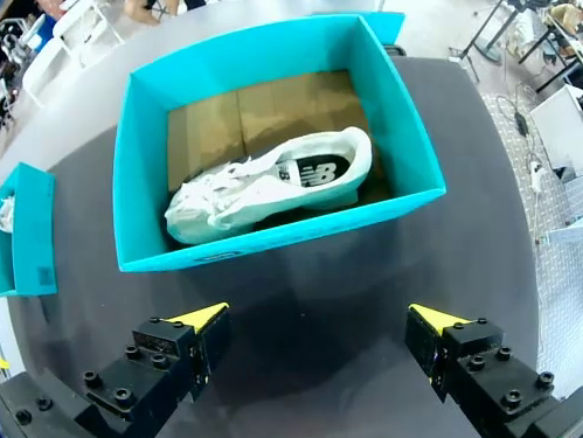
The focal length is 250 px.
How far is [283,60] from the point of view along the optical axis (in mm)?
355

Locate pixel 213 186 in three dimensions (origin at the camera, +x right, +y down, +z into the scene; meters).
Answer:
(-0.093, -0.038, 0.279)

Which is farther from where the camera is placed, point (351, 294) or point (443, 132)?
point (443, 132)

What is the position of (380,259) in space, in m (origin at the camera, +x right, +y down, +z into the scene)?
(0.132, 0.062, 0.349)

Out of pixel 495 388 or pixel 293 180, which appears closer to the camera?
pixel 495 388

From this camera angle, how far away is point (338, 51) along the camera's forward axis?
1.142 feet

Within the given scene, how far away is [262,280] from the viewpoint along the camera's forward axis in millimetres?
355

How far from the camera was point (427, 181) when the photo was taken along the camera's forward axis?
24.6 cm

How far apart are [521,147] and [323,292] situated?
1.903 meters

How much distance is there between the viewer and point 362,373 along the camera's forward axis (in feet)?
1.055

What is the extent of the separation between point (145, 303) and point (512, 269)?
0.684 metres

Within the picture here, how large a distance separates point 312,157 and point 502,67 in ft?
8.046

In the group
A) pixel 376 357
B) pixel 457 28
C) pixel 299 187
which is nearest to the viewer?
pixel 299 187

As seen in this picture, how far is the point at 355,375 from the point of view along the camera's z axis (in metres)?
0.322

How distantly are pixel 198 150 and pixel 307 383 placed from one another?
1.378 ft

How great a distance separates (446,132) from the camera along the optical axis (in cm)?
37.7

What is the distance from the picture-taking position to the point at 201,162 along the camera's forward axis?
1.254ft

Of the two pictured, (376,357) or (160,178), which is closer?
(376,357)

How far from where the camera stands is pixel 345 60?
0.370m

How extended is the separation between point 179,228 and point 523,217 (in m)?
0.630

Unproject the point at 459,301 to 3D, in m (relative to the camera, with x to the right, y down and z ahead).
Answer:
(0.280, 0.142, 0.327)

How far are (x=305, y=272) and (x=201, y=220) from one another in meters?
0.164

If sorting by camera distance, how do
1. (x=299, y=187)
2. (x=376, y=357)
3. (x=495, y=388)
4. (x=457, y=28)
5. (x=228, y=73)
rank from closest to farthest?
1. (x=495, y=388)
2. (x=299, y=187)
3. (x=376, y=357)
4. (x=228, y=73)
5. (x=457, y=28)
